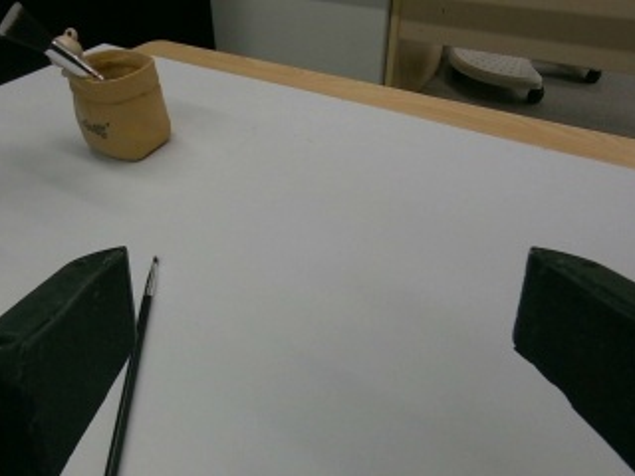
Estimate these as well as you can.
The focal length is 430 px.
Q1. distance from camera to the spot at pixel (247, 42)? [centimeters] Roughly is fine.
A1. About 162 centimetres.

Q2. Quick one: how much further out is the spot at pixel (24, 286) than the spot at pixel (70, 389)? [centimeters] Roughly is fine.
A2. About 21 centimetres.

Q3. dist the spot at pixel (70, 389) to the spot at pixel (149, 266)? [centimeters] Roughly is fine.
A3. About 23 centimetres.

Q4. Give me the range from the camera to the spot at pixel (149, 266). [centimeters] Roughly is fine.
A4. About 29 centimetres.

